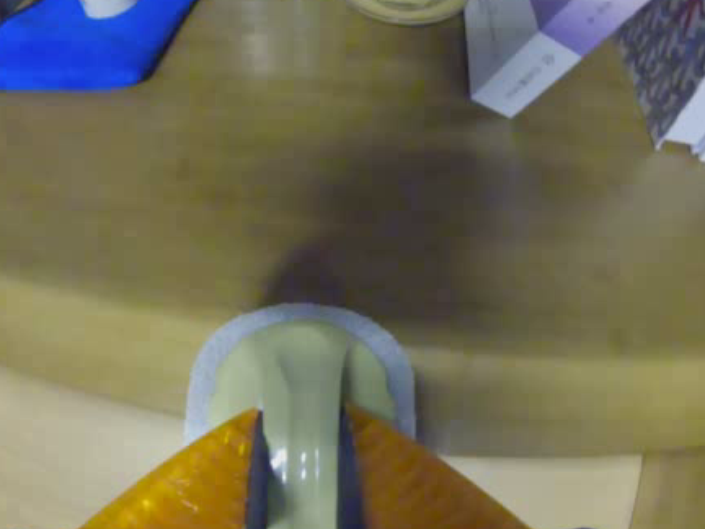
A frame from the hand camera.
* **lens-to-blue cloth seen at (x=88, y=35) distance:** 28.2 centimetres
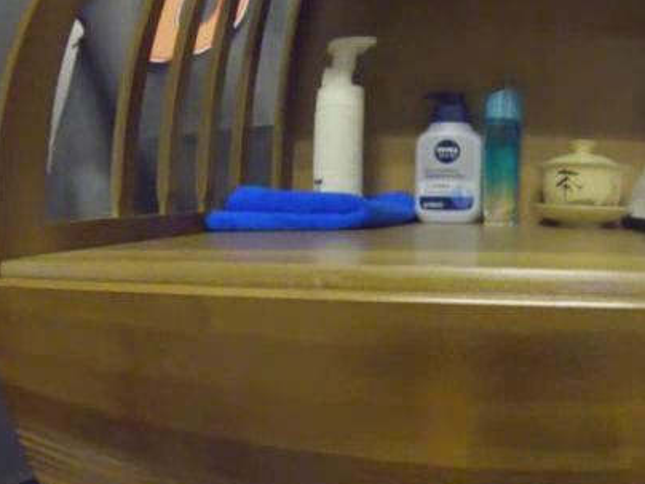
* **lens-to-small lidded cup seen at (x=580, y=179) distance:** 36.4 centimetres
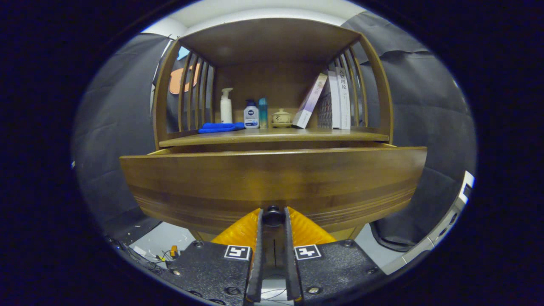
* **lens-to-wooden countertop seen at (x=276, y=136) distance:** 24.5 centimetres
